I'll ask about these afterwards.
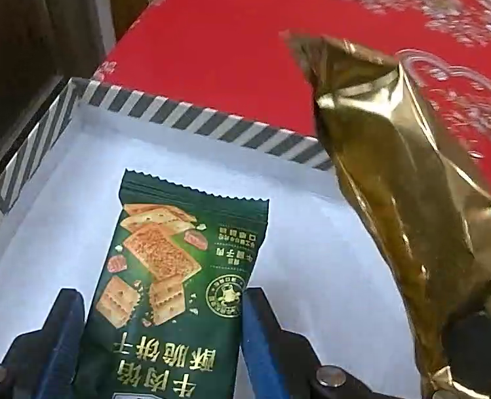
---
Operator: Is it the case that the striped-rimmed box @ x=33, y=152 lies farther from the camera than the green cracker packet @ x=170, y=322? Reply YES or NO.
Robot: YES
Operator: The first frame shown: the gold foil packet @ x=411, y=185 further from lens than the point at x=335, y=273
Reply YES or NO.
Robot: NO
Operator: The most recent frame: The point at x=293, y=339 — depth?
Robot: Judging by eye, the point at x=293, y=339 is 3.8 in from the camera.
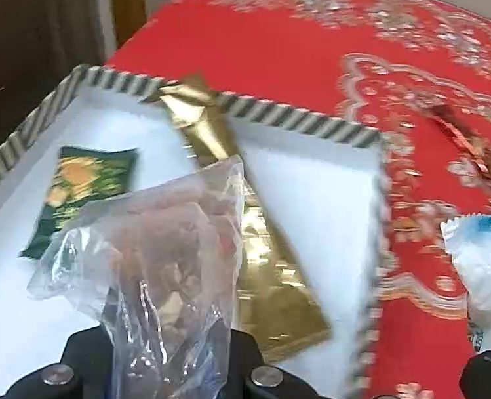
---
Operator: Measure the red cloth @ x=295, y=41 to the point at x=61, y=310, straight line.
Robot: The estimated distance from the point at x=61, y=310 to the red cloth @ x=295, y=41 is 13.4 in.
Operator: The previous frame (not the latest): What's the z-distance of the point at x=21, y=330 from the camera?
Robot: From the lens, the point at x=21, y=330 is about 6.0 in away.
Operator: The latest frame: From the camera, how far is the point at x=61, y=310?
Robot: The image puts the point at x=61, y=310 at a depth of 7.3 in.
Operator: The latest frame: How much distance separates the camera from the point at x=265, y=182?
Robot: Seen from the camera, the point at x=265, y=182 lies at a depth of 10.2 in.
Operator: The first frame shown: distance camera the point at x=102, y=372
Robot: Seen from the camera, the point at x=102, y=372 lies at a depth of 4.0 in.
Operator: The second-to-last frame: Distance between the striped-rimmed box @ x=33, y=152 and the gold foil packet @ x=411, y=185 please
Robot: The striped-rimmed box @ x=33, y=152 and the gold foil packet @ x=411, y=185 are 6.5 in apart.
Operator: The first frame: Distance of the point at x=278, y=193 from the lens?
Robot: The depth of the point at x=278, y=193 is 8.3 in.
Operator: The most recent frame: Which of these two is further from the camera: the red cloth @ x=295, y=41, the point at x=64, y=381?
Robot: Of the red cloth @ x=295, y=41 and the point at x=64, y=381, the more distant from the viewpoint is the red cloth @ x=295, y=41.
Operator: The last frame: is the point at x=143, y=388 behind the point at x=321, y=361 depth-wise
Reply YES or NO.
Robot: NO
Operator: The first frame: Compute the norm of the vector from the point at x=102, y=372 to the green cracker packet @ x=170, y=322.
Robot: The distance from the point at x=102, y=372 to the green cracker packet @ x=170, y=322 is 1.0 in.
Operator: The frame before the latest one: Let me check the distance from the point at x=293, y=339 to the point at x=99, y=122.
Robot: The distance of the point at x=293, y=339 from the point at x=99, y=122 is about 6.6 in.
